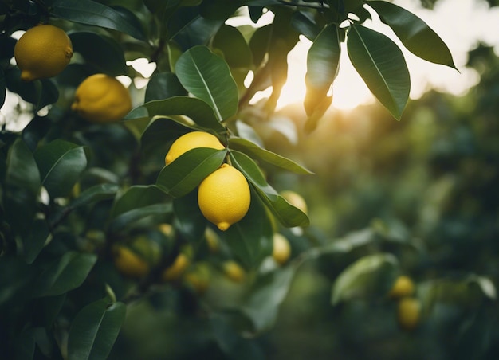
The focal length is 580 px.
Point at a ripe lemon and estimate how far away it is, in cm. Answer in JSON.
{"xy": [224, 197], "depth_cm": 68.0}
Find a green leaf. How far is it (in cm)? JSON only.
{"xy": [182, 110], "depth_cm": 70.8}
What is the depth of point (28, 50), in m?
0.709
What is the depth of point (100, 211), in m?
0.996
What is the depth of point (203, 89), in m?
0.730
